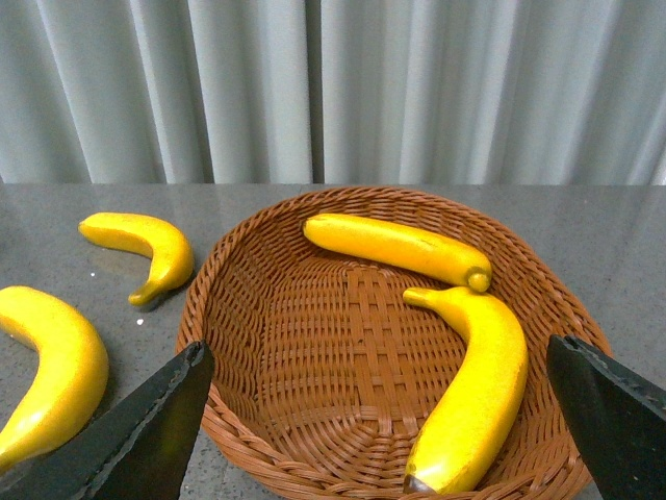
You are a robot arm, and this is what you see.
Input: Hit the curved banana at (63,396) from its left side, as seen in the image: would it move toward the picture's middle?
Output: yes
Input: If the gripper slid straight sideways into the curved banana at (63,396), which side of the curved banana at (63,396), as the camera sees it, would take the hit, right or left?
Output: right
